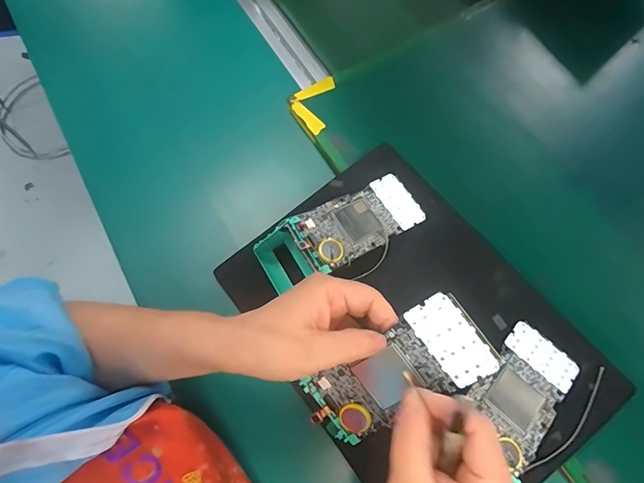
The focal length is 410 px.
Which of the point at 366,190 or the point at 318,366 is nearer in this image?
the point at 318,366

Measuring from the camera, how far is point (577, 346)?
0.40m

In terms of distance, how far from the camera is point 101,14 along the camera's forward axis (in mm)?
760

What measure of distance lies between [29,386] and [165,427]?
0.10 metres

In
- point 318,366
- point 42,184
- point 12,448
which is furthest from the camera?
point 42,184

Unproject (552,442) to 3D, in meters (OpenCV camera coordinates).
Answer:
(0.206, 0.179, 0.370)

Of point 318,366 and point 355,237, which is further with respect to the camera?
point 355,237

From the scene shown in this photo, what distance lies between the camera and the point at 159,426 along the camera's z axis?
1.023ft

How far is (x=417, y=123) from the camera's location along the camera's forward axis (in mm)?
658

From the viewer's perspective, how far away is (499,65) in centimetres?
61.1

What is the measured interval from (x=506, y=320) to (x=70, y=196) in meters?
1.54

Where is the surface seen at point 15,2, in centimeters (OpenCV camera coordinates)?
(-52.4, -40.9, 70.7)

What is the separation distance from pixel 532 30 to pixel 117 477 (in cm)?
71.1

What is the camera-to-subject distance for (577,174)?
24.93 inches

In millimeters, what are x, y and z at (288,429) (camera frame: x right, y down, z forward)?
(-56, 314, 690)

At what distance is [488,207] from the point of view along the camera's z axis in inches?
27.08

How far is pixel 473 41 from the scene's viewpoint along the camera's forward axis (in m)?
0.59

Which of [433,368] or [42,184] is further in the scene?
[42,184]

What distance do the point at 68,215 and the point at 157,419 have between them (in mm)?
1482

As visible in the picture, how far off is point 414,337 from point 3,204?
1684 millimetres

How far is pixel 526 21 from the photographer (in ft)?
1.95

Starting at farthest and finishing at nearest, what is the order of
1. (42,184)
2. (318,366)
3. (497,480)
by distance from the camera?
(42,184), (318,366), (497,480)

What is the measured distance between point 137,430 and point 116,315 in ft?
0.32
